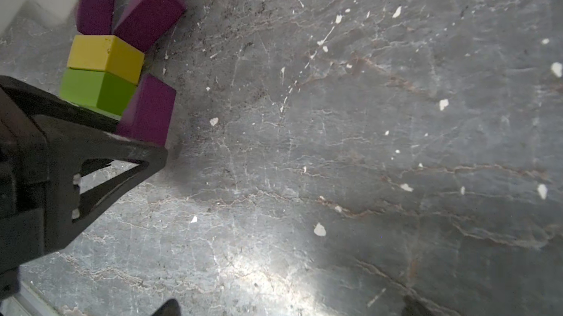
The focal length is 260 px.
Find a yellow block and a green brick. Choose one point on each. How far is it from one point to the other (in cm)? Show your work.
Yellow block: pixel (100, 53), depth: about 21.7 cm
Green brick: pixel (97, 91), depth: about 21.1 cm
Difference across the image: about 3.2 cm
Depth difference = 21.7 - 21.1 = 0.6 cm
Total distance = sqrt(difference across the image^2 + depth difference^2) = sqrt(3.2^2 + 0.6^2) = 3.3 cm
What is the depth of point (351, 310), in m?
0.147
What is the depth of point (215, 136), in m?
0.198
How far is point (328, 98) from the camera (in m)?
0.169
